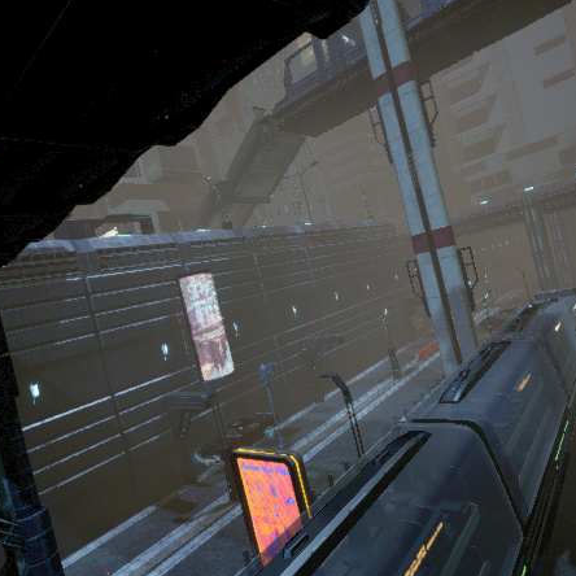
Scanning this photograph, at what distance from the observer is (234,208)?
3705 centimetres

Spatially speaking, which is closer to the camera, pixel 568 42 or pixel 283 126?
pixel 283 126

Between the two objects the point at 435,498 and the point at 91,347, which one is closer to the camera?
the point at 435,498

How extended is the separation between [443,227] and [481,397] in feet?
34.1

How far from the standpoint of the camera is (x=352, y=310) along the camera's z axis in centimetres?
3785

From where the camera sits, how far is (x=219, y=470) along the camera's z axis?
23349 mm

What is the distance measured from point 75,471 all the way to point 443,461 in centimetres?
1635

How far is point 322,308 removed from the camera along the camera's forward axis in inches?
1375

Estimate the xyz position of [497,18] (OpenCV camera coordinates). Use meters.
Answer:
(11.06, -14.20, 21.71)

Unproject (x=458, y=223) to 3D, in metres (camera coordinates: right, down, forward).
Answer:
(19.39, -7.30, 46.78)

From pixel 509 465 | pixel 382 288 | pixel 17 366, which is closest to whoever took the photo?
pixel 509 465

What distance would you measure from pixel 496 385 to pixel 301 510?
997 centimetres

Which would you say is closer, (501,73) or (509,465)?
(509,465)

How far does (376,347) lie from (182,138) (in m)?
39.2

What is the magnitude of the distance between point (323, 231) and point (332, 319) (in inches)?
324

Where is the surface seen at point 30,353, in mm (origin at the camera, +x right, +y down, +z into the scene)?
(-11246, 2861, 18344)

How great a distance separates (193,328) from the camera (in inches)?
987

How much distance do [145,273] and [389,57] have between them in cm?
1775

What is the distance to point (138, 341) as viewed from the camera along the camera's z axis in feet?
73.2

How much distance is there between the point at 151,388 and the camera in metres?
22.2

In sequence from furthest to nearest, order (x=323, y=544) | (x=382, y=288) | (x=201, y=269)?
(x=382, y=288) > (x=201, y=269) > (x=323, y=544)

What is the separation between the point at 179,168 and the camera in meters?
47.7

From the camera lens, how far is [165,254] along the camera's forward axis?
24826mm
